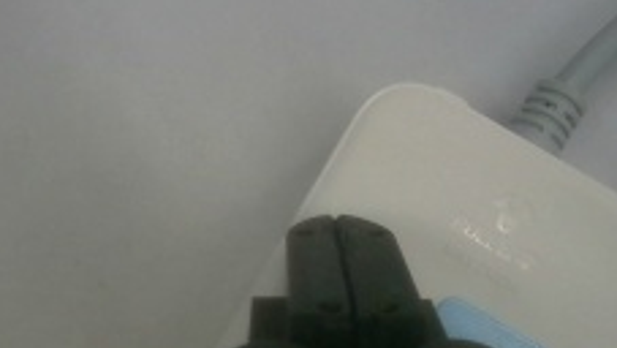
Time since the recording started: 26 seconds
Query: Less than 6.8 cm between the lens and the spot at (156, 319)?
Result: no
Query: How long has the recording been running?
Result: 26 seconds
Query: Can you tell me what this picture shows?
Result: A dark two-fingered gripper is over a white, round-cornered object with a grey cable and a blue patch, on a plain pale surface.
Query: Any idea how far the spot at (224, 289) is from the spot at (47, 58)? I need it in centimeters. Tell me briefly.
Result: Around 7.1 cm.
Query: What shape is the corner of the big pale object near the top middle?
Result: The corner is rounded.
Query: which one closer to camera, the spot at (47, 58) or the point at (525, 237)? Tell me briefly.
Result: The point at (525, 237) is in front.
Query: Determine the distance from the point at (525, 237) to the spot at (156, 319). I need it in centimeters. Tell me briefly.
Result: About 8.4 cm.
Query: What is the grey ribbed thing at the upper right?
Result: It looks like a cable with a ribbed sleeve where it meets the object.
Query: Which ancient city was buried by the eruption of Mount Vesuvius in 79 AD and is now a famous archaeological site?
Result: Pompeii was buried by that eruption.
